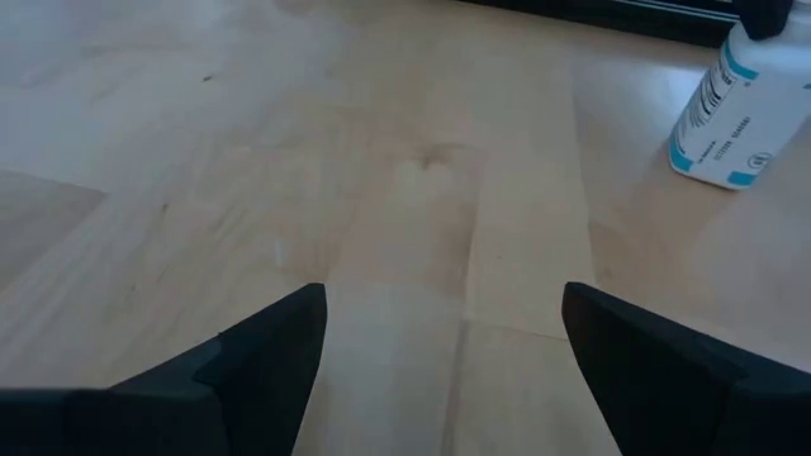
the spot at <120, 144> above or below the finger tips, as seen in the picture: Above
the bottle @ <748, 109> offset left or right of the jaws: Right: 5 inches
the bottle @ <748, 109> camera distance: 7 inches
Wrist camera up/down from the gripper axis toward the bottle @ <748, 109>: Up
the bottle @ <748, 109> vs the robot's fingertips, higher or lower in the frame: Higher
